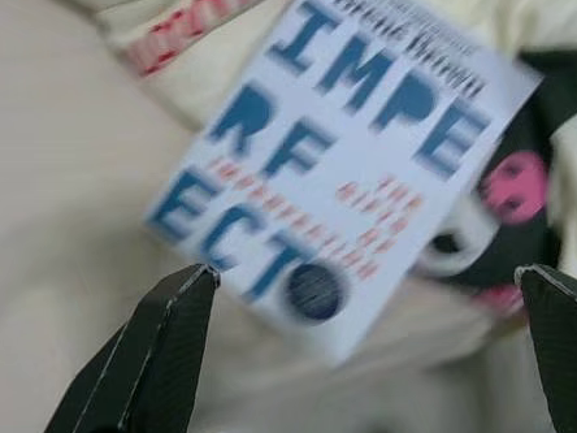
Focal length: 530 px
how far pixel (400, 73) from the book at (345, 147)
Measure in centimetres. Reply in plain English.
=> Estimated: 5.3cm.
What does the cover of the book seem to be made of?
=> It seems to be made of paper or thin card.
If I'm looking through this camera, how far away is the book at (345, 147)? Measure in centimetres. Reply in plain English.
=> Maybe 29.9cm.
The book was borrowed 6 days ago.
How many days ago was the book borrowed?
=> The book was borrowed 6 days ago.
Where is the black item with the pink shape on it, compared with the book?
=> Next to it, on the right
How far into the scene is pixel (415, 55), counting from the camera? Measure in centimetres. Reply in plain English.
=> Looks like 29.5cm.
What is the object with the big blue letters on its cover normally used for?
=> It is normally used for reading.
